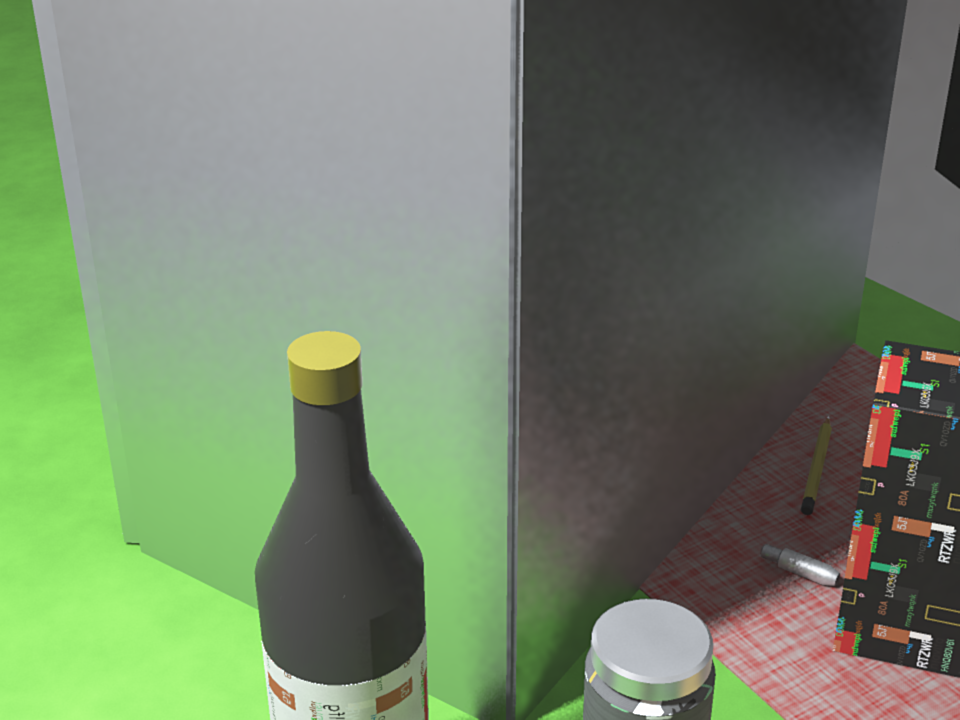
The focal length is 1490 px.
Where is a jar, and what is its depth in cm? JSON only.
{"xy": [649, 664], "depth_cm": 68.9}
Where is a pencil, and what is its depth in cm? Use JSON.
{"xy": [816, 468], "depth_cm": 102.7}
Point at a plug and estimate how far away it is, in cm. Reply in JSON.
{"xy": [801, 565], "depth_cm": 93.6}
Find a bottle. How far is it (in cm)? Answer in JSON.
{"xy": [339, 562], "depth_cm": 63.4}
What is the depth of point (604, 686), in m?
0.700
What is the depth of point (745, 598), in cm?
92.6
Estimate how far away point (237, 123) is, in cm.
73.4
